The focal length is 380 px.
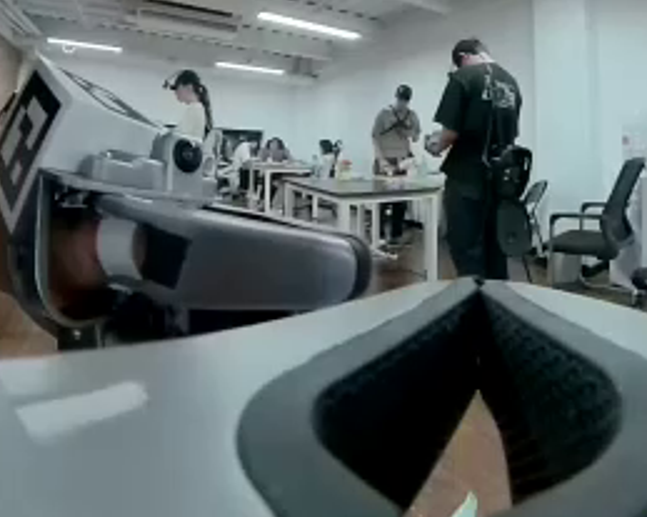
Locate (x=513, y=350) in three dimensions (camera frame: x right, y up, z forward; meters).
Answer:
(0.048, -0.028, 0.098)

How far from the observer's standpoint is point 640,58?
1805mm

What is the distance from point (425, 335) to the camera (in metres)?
0.095

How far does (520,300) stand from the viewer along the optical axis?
0.096 m

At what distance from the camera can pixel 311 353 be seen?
0.086 meters

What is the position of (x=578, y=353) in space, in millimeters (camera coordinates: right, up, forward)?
(48, -23, 69)

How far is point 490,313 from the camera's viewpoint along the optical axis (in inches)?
4.05

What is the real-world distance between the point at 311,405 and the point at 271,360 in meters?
0.016

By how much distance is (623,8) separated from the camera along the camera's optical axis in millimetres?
1773

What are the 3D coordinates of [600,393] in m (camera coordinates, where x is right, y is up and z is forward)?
(0.048, -0.030, 0.062)

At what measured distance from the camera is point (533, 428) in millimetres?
93

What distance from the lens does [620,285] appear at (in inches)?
85.34

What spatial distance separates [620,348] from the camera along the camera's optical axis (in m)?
0.064
